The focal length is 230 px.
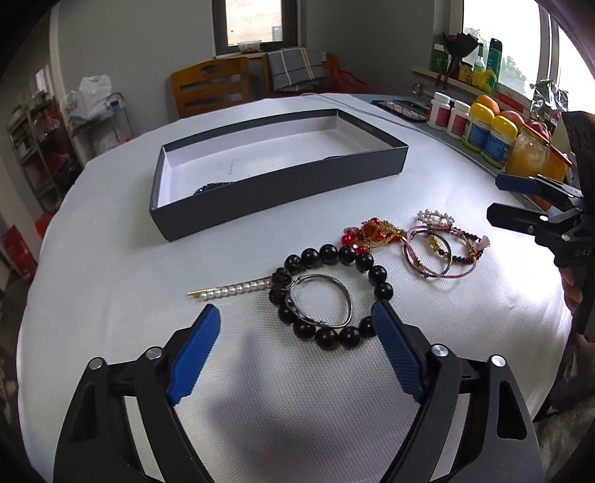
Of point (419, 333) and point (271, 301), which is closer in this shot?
point (419, 333)

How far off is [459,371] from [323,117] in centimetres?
39.0

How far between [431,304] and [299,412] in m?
0.123

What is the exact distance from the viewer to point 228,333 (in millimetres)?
143

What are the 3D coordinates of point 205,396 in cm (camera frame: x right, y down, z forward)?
(-5.8, 9.5, 11.3)

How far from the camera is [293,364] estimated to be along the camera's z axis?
0.425 feet

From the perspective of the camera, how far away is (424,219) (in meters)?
0.207

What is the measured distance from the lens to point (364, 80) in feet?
3.329

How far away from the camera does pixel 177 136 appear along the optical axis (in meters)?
0.396

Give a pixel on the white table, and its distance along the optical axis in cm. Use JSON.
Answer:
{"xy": [111, 283], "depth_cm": 16.6}

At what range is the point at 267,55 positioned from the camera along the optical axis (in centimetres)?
86.0

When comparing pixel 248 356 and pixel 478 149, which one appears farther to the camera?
pixel 478 149

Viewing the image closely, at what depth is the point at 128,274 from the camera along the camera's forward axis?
0.569 ft

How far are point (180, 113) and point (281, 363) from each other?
1.297 metres

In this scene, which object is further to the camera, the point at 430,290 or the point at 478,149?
the point at 478,149

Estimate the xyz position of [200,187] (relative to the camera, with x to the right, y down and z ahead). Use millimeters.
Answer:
(-117, -71, 253)

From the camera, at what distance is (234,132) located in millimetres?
304

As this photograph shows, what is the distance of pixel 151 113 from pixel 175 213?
1231 mm
